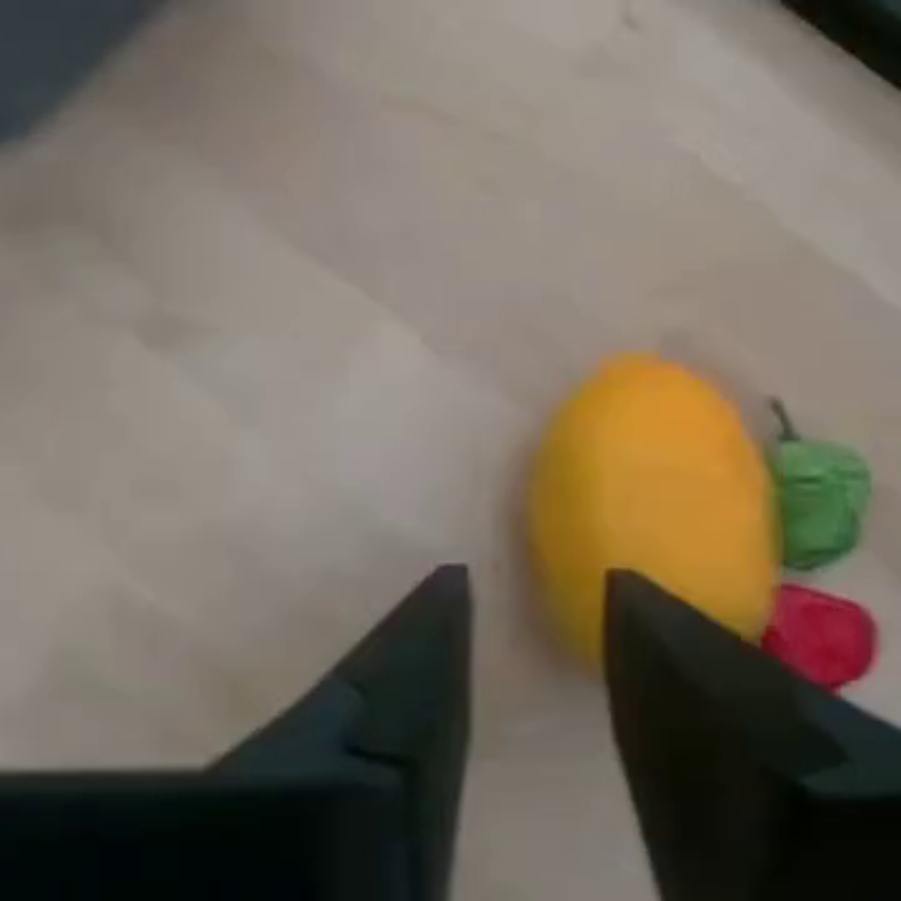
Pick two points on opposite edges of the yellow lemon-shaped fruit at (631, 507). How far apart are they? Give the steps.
Actual size ≈ 5.4 cm
Edge pixels: (530, 525), (769, 484)
Size in the image = √((769 - 530)² + (525 - 484)²) = 242 px
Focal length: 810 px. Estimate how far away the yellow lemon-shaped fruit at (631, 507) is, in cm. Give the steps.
Depth = focal length × actual size / size in the image = 810 × 5.4 / 242 = 18.1 cm
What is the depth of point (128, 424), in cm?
20.7
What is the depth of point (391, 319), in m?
0.22
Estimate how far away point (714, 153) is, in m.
0.24
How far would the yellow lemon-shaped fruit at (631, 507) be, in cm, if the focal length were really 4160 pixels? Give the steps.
Depth = focal length × actual size / size in the image = 4160 × 5.4 / 242 = 92.8 cm
